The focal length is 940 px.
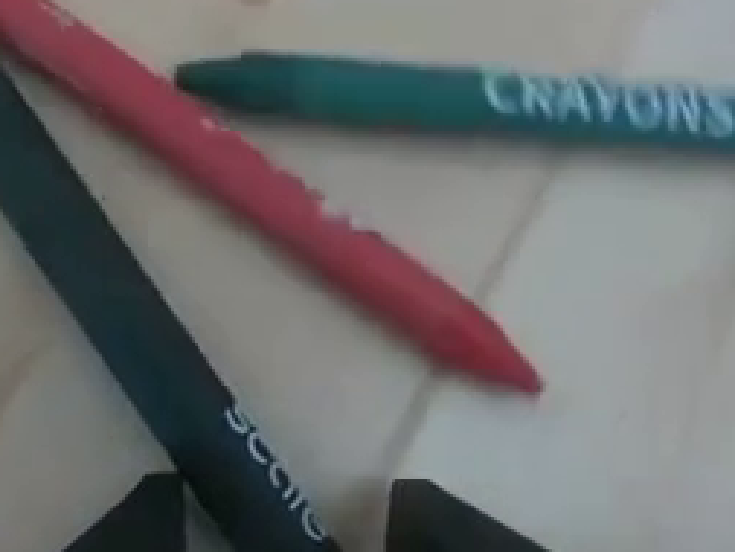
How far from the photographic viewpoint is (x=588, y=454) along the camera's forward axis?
103mm

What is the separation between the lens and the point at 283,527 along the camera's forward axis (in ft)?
0.297

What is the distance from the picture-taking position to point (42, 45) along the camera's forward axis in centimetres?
9.4

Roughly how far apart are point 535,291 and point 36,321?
0.173 feet

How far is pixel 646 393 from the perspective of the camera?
106 mm

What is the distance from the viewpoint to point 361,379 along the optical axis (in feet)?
0.325

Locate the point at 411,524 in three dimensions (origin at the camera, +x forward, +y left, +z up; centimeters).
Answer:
(9.6, -0.4, -2.5)

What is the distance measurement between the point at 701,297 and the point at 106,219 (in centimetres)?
6.5

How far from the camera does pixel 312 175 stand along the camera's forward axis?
0.102 metres

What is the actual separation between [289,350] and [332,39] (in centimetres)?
3.4

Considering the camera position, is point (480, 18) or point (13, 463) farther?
point (480, 18)

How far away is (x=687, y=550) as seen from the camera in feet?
0.343

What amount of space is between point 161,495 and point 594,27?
7.0 cm

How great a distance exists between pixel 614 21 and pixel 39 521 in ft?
0.270

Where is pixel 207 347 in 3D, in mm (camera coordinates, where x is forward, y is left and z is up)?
(96, 16, -7)

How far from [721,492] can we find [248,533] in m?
0.052

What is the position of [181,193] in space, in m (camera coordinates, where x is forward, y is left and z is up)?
(0.099, 0.020, 0.009)

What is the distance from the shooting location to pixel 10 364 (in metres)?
0.090

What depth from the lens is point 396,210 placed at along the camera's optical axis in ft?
0.338
